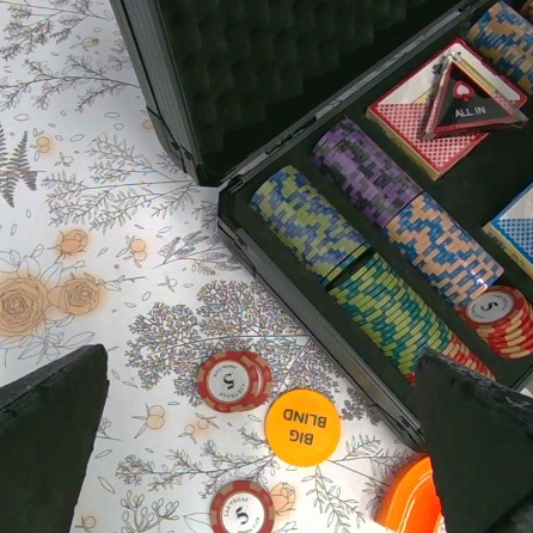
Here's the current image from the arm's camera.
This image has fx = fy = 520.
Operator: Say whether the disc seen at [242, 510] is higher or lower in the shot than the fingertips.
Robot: The disc seen at [242, 510] is lower in the shot.
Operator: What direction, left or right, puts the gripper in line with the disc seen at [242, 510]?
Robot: Going by the photo, left.
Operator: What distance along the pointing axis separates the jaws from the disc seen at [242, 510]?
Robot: About 18 mm, forward only.
